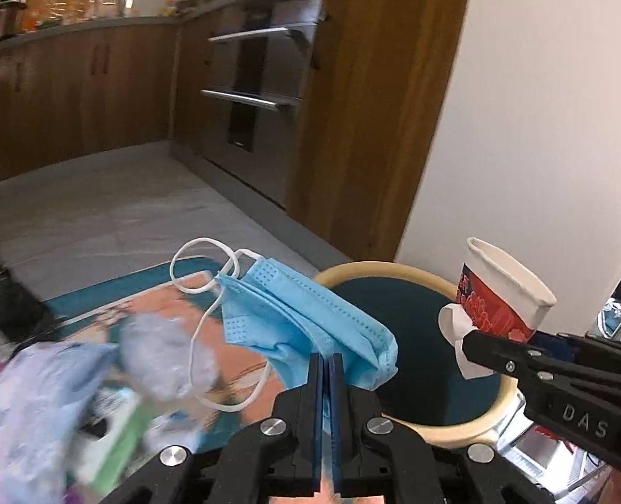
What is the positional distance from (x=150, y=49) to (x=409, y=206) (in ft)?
4.825

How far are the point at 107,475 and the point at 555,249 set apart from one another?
475 mm

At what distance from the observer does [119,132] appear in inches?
51.49

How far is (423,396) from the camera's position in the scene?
0.426 meters

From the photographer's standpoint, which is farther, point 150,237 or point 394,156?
point 150,237

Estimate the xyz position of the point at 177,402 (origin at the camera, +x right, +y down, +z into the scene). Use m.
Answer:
(-0.089, 0.096, 0.178)

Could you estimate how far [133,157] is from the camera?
1.426 meters

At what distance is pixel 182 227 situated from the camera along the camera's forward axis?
0.944 m

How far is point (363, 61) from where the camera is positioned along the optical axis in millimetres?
565

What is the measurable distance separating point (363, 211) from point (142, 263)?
0.573 meters

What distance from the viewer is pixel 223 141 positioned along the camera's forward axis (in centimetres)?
108.3

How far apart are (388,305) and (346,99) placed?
1.491 feet

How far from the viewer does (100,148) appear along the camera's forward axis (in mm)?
1278

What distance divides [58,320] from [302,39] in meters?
0.771

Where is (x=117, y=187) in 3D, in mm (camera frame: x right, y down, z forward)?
(-820, -295, 1157)

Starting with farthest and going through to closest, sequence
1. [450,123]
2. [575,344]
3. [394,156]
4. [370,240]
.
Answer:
[370,240], [394,156], [450,123], [575,344]

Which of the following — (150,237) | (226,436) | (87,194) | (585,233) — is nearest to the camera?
(226,436)

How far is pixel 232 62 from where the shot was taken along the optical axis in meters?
0.926

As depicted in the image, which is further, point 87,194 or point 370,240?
point 87,194

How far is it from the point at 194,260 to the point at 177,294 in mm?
74

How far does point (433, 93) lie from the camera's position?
47.9 centimetres

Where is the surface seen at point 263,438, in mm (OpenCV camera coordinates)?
(-12, 45, 68)

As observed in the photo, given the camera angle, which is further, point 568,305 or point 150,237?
point 150,237
